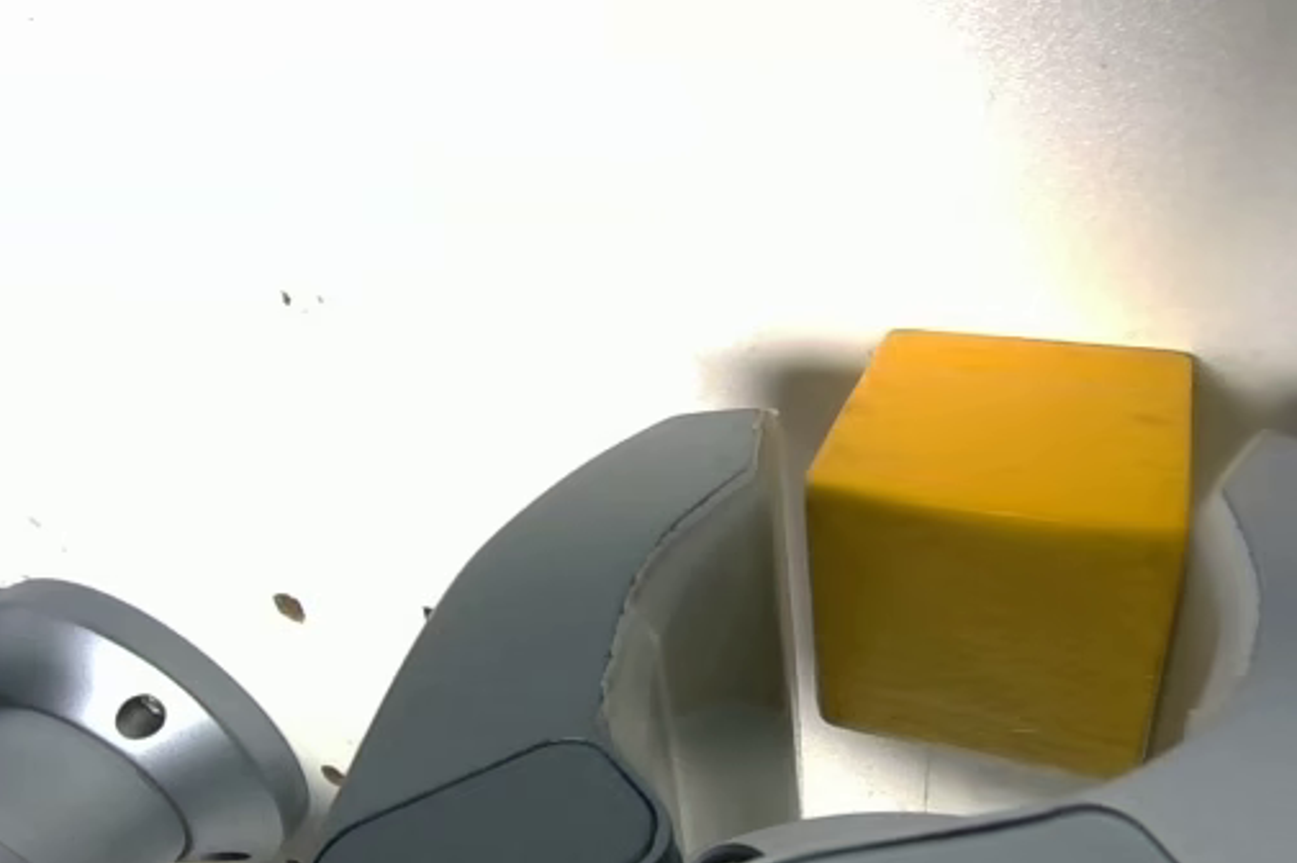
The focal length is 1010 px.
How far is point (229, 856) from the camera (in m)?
0.294
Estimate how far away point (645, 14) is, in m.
0.128
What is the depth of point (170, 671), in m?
0.256
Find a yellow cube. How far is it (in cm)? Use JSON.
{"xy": [997, 484], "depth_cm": 10.6}
